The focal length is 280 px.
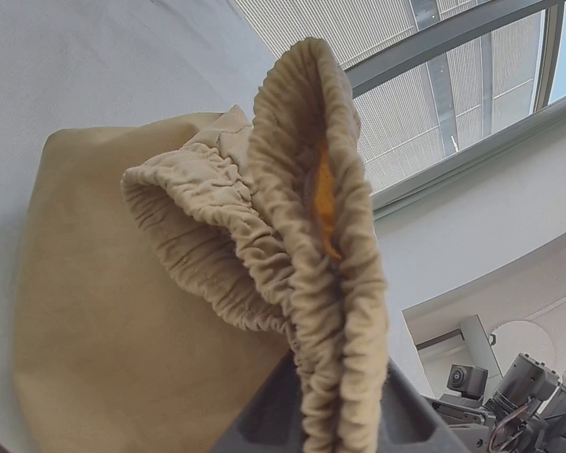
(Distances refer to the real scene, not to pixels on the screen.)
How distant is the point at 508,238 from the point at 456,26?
1.406 m

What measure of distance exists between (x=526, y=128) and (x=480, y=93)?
0.521 m

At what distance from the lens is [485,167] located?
1647 millimetres

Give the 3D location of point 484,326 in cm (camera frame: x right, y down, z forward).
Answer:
(166.8, 90.5, 190.0)

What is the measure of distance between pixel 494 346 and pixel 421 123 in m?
1.961

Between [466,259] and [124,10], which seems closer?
[124,10]

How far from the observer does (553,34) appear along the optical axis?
94.5cm

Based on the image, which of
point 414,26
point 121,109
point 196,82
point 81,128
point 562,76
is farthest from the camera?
point 562,76

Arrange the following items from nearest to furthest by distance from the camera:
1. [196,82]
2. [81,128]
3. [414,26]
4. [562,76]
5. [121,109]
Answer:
[81,128] < [121,109] < [196,82] < [414,26] < [562,76]

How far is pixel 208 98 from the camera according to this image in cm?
40.3

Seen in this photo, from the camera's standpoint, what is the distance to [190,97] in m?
0.362

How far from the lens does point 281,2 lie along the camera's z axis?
0.933 metres

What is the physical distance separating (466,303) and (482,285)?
12.57 inches

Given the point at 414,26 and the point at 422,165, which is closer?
the point at 414,26

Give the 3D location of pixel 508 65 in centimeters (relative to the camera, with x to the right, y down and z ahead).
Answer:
(137.1, -98.5, 115.9)

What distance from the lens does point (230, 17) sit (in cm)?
67.2

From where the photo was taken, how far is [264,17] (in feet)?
3.241

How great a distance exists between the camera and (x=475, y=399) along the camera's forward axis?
21.5 cm

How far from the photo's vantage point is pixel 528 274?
1758 mm

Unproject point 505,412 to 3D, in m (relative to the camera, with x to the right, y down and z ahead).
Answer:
(0.222, 0.207, 0.202)

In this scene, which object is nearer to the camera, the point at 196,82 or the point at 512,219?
the point at 196,82

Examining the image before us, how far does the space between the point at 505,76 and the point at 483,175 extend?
735mm

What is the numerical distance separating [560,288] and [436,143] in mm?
1712
